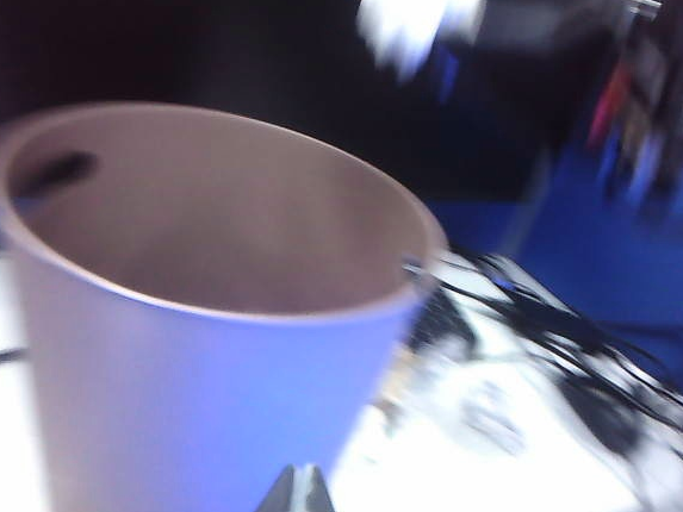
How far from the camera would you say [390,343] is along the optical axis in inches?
9.05

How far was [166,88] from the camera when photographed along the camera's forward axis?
426mm

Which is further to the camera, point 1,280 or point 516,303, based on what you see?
point 516,303

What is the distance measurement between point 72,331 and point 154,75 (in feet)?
0.913

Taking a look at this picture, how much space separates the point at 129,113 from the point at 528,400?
1.586 feet

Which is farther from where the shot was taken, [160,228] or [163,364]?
[160,228]

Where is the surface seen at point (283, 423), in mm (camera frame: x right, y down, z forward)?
(-24, 68, 220)

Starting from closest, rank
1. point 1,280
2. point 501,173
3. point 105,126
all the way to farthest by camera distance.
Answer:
point 105,126
point 1,280
point 501,173

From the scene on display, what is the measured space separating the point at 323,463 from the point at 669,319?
0.689 meters

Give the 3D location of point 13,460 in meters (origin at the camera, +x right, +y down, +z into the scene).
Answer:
(-0.235, 0.147, 0.395)

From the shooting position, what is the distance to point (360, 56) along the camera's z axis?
0.479m

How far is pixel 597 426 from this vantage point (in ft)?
1.816

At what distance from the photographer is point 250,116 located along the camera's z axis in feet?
1.532

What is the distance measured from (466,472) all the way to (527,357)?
210 mm

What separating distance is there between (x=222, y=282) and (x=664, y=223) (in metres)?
0.663

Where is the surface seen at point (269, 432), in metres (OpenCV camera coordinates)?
(-0.029, 0.072, 0.221)

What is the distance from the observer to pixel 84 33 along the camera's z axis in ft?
1.252

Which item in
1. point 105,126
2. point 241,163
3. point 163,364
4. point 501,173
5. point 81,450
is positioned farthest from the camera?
point 501,173

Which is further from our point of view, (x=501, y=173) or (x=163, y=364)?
(x=501, y=173)

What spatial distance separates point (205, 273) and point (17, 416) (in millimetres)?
196

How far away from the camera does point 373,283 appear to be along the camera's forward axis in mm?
331

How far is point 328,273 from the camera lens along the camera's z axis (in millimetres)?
361

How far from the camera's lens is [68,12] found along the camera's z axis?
1.217ft
